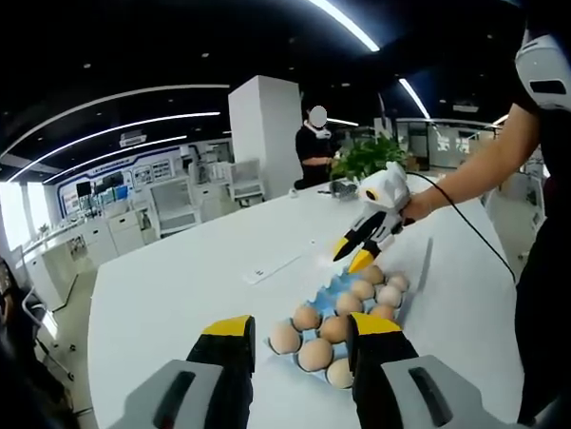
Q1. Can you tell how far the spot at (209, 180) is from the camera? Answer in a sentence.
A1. Measured from the camera, the spot at (209, 180) is 324 cm away.

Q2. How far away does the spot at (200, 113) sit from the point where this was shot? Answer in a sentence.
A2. Looking through the camera, the spot at (200, 113) is about 461 cm away.

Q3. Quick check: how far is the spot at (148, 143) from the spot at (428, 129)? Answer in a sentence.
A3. The direct distance between the spot at (148, 143) and the spot at (428, 129) works out to 892 cm.

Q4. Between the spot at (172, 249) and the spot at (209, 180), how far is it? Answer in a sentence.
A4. The vector from the spot at (209, 180) to the spot at (172, 249) has a length of 280 cm.

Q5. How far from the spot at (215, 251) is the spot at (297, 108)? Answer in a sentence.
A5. Measured point to point, the spot at (297, 108) and the spot at (215, 251) are 360 cm apart.

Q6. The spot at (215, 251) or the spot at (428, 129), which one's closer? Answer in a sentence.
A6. In this photo, of the spot at (428, 129) and the spot at (215, 251), the one closer to the camera is the spot at (215, 251).

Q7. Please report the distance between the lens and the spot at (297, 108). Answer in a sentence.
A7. Relative to the camera, the spot at (297, 108) sits at a depth of 348 cm.

